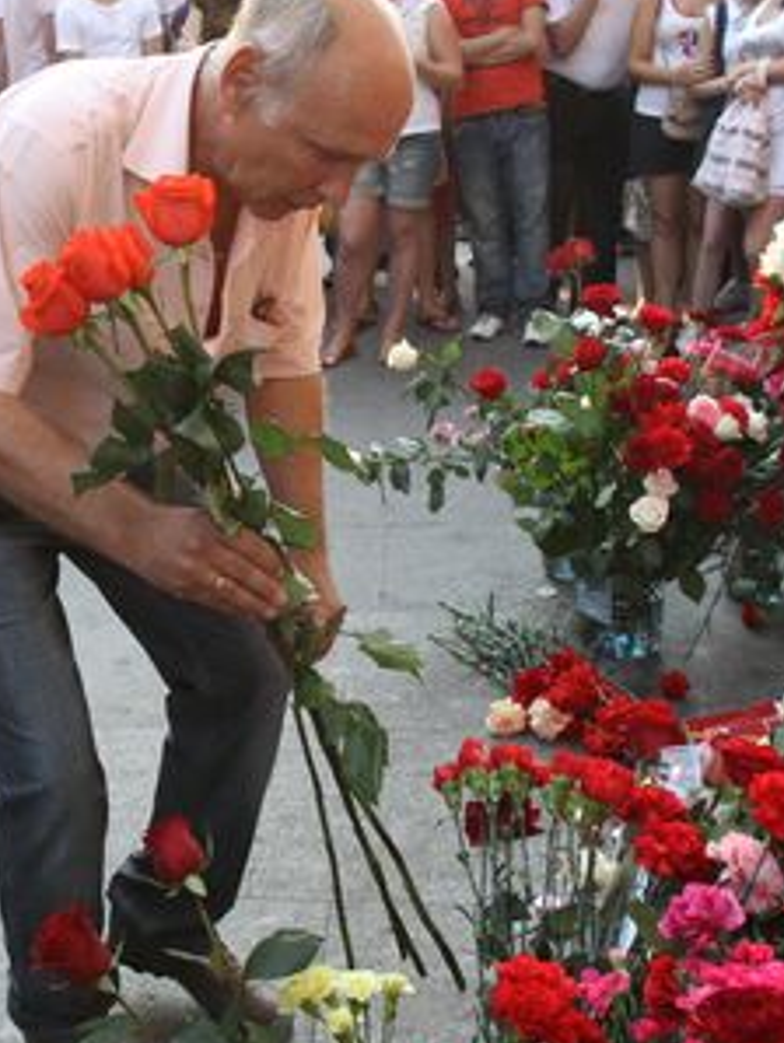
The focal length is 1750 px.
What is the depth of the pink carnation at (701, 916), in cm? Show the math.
Endpoints: (659, 920), (745, 920)
Physical size ~ 7.8 cm
Size in pixels = 745 - 659 = 86 px
Distance from the camera = focal length * physical size / size in pixels = 1750 * 7.8 / 86 = 158.7 cm
